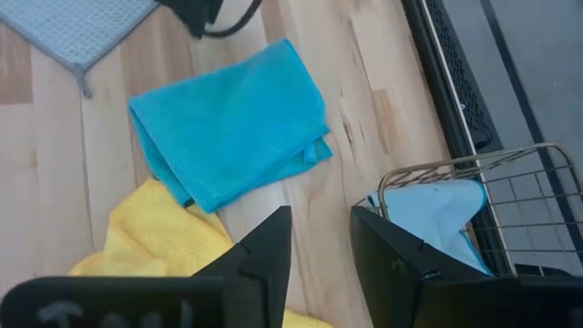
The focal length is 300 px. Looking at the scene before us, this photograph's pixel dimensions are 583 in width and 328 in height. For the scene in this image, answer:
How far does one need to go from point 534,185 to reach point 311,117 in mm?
1697

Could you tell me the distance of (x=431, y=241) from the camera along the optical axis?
12.99 inches

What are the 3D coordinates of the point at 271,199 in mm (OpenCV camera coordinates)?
(-25, 39, 340)

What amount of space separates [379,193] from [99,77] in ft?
1.064

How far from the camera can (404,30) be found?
1.456 feet

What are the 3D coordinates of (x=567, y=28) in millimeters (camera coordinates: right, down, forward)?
(1749, -874, 1869)

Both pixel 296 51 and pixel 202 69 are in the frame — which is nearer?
pixel 202 69

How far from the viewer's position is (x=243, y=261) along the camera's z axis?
0.065 m

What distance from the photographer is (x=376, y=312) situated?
81 millimetres

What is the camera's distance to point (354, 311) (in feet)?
1.095

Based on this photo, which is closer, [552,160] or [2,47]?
[2,47]

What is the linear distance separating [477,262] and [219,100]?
0.372 meters

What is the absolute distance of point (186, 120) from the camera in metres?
0.317

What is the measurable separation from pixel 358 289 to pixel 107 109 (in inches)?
13.65

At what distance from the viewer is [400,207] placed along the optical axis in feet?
0.943

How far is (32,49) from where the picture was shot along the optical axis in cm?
31.6
